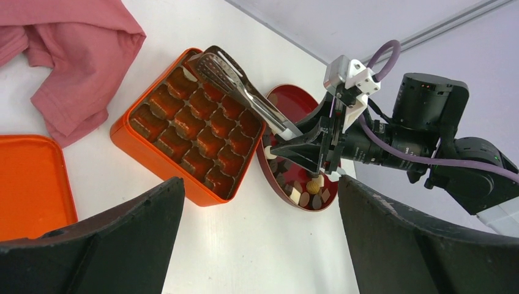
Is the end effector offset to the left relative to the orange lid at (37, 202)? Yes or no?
no

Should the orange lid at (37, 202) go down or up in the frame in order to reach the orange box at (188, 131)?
up

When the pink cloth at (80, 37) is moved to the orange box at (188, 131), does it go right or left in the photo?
right

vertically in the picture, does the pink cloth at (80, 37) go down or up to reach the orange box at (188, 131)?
down

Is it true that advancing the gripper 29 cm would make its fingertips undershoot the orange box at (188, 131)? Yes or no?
no

